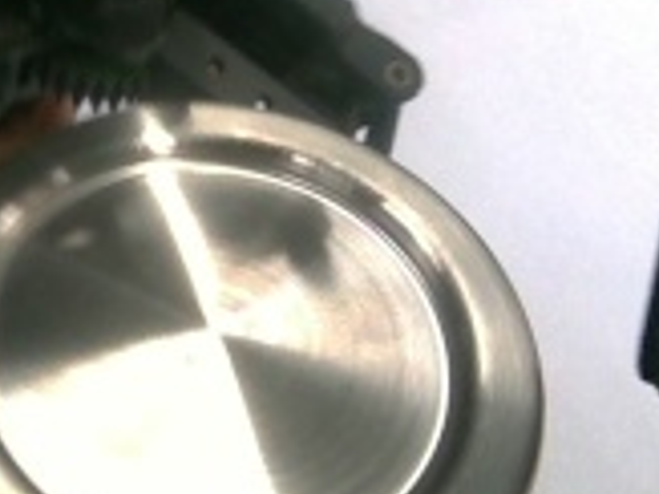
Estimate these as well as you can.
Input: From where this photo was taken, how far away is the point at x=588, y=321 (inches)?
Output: Roughly 12.8 inches
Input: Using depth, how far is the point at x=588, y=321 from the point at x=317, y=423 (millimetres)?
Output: Roughly 259 millimetres
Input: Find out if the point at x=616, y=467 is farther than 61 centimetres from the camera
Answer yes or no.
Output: No
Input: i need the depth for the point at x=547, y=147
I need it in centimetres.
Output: Roughly 37.4 centimetres
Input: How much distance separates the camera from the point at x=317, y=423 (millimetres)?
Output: Roughly 82 millimetres
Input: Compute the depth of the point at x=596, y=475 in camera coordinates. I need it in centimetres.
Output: Roughly 29.2 centimetres
